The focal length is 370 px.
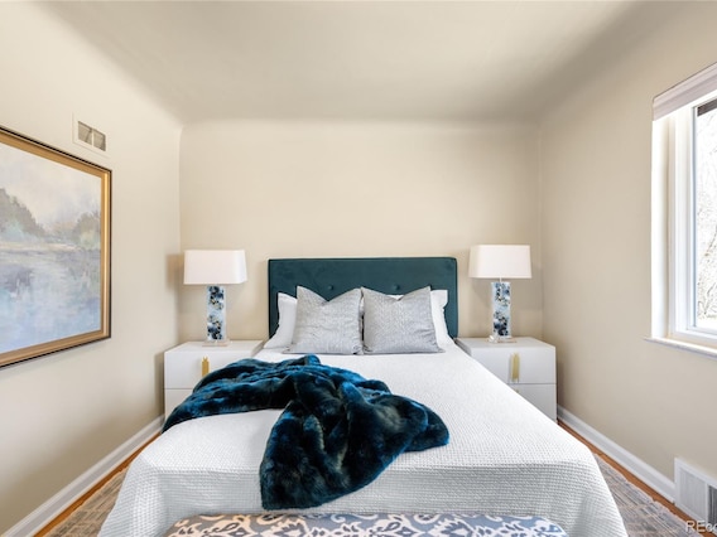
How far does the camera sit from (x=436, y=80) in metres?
2.55

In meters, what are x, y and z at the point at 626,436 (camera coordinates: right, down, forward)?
(1.65, 1.04, 2.28)

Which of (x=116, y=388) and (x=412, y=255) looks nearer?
(x=116, y=388)

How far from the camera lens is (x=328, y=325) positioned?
2.70 m

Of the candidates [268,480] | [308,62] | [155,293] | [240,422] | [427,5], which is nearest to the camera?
[268,480]

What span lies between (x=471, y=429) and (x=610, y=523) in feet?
1.56

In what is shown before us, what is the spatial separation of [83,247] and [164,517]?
1.61 metres

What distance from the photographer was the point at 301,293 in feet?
9.65

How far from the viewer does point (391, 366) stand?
227cm

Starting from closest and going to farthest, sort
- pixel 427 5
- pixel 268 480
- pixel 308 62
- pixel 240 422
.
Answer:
pixel 268 480, pixel 240 422, pixel 427 5, pixel 308 62

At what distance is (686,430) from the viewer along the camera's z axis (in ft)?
6.06

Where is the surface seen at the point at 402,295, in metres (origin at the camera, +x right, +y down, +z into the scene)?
(0.37, 0.23, 3.16)

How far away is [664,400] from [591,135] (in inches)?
69.5

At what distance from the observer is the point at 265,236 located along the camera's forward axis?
131 inches

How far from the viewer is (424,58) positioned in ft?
7.49

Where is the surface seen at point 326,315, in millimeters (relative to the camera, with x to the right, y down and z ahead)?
(-235, 347, 2744)

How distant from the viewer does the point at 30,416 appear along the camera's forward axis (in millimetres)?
1832

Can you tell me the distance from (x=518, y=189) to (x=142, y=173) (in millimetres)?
3077

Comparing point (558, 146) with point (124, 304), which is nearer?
point (124, 304)

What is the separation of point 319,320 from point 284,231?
1.01 m

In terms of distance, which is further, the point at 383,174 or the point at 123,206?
the point at 383,174

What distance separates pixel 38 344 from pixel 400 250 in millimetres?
2496

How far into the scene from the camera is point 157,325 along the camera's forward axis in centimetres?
295
